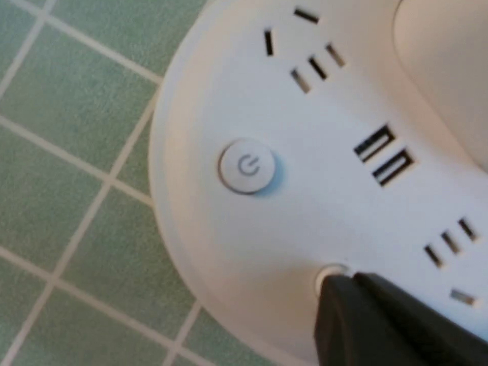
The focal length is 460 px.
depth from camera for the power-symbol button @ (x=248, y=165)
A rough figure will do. About 12 centimetres.
